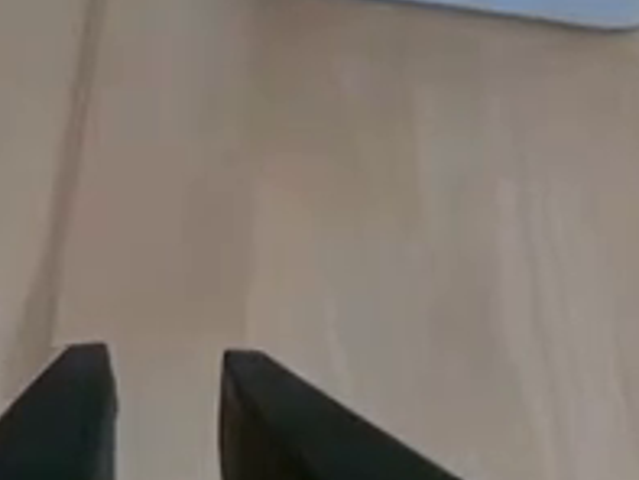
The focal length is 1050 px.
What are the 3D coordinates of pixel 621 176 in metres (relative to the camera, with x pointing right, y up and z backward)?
(0.082, 0.018, -0.322)

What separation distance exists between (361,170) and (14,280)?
0.336ft

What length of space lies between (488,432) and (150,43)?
0.14 m

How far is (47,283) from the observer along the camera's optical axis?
9.99 inches

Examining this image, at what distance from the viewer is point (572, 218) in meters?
0.31

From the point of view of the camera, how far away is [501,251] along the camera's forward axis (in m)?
0.30

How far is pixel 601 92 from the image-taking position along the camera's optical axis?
34.0 centimetres

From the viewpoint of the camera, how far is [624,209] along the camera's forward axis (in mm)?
315

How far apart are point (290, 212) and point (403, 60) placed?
0.231 feet

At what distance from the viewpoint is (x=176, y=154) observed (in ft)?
0.94

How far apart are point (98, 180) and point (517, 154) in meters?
0.12

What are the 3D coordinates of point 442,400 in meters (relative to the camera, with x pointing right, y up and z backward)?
(0.027, -0.038, -0.266)

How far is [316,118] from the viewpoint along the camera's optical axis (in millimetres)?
307

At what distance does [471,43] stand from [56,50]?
12.8 cm

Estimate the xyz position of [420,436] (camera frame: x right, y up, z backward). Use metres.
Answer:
(0.022, -0.046, -0.259)

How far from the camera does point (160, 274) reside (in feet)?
0.87

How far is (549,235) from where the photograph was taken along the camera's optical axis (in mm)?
303

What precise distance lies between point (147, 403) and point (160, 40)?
0.386 feet
